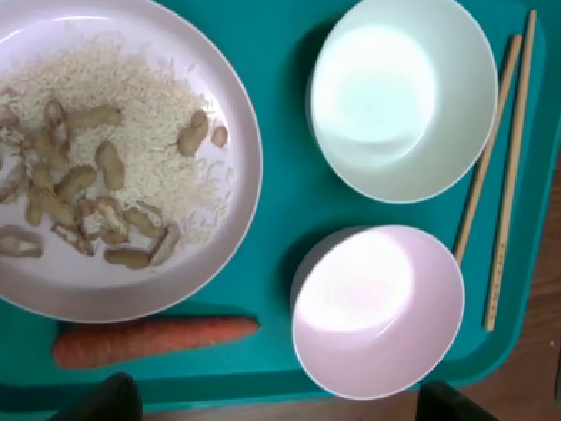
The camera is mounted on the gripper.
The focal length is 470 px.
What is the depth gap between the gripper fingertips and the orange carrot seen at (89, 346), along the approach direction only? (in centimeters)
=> Looks like 15 cm.
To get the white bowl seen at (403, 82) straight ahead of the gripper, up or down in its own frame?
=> For pointing at the white bowl seen at (403, 82), the required vertical shift in the tool frame is up.
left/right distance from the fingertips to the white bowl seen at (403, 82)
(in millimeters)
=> It comes to 82 mm to the right.
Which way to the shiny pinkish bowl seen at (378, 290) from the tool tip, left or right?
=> Right.
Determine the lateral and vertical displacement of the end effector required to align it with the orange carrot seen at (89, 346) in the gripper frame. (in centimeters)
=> To center the orange carrot seen at (89, 346) on the tool axis, the gripper moves 11 cm to the left and 11 cm down.
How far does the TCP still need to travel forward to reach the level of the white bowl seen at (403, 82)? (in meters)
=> 0.25 m along the approach axis.
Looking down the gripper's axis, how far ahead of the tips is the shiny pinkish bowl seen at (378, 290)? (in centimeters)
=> Around 22 cm to go.
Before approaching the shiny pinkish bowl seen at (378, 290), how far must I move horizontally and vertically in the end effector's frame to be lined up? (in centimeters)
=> You'd move 7 cm to the right and 12 cm down.
